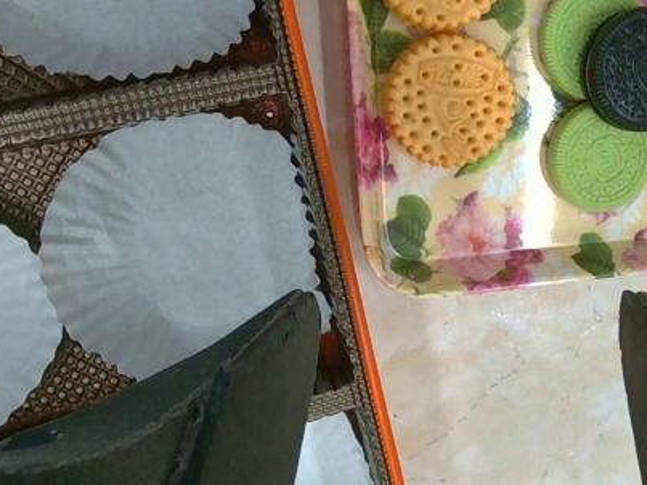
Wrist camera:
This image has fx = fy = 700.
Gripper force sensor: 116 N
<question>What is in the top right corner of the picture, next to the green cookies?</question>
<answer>A black sandwich cookie</answer>
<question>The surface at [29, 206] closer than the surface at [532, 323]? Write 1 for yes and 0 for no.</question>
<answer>1</answer>
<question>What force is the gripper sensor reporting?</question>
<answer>The gripper force sensor reads 116 N.</answer>
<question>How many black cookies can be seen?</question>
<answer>Just one</answer>
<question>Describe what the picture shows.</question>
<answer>A dark gripper reaches over a divided box holding white paper liners, beside a floral tray of round biscuits and cookies on a pale marbled surface.</answer>
